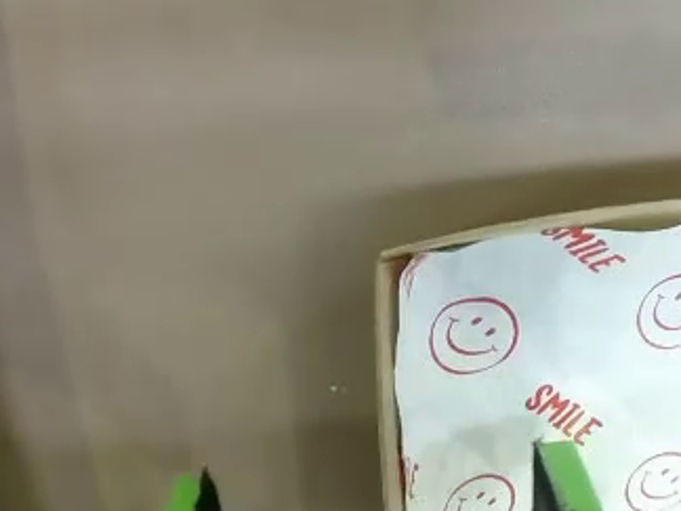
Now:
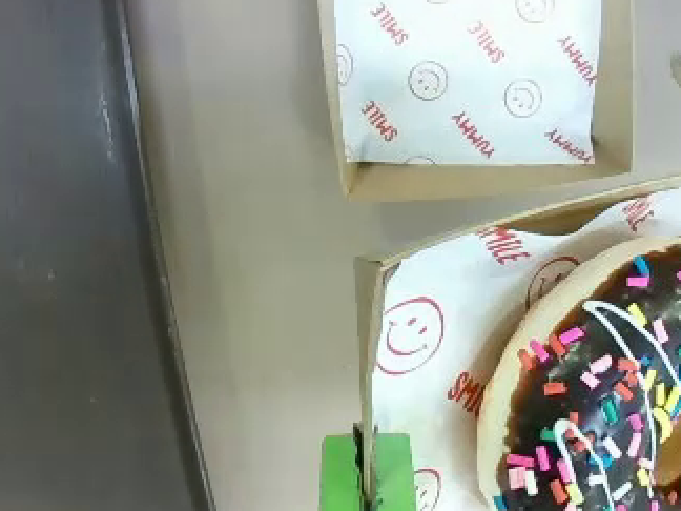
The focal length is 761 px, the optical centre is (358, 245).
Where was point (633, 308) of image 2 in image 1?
out of view
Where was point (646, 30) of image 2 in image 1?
out of view
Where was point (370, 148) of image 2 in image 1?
out of view
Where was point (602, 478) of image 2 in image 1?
out of view
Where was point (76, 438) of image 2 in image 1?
out of view
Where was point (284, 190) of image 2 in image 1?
out of view
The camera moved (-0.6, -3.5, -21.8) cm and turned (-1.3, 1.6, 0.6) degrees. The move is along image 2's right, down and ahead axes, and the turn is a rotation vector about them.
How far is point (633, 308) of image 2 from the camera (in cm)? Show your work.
In image 1: out of view, so can't triangulate
Depth by eye ≈ 15.2 cm
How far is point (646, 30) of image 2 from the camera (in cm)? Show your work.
In image 1: out of view, so can't triangulate
Depth by eye ≈ 33.5 cm
